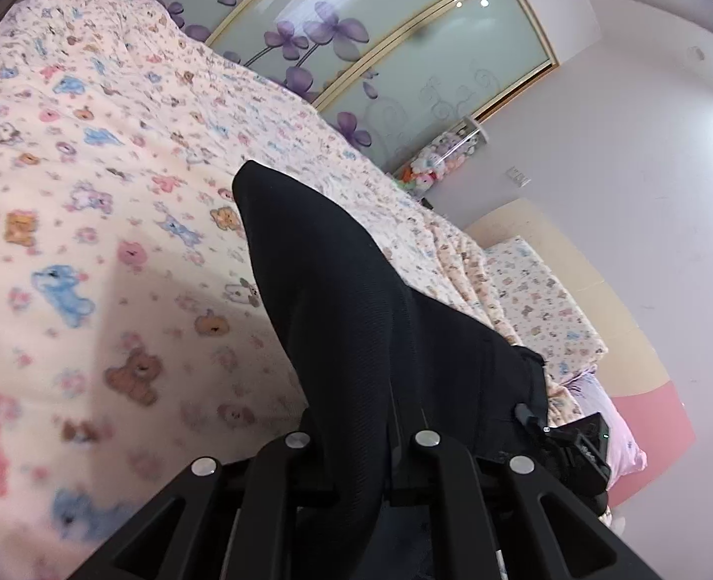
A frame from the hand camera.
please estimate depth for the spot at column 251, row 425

It's roughly 170 millimetres from the lens.

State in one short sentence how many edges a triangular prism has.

A triangular prism has nine edges.

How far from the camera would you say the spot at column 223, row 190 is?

299 millimetres from the camera.

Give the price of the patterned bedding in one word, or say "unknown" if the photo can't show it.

Unknown

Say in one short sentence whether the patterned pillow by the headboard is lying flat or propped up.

The patterned pillow is propped up against the headboard.

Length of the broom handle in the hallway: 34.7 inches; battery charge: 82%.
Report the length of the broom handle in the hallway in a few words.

34.7 inches

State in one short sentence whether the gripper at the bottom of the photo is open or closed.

The gripper is closed on the item it is holding.

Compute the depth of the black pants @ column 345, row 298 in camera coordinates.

Looks like 92 millimetres.

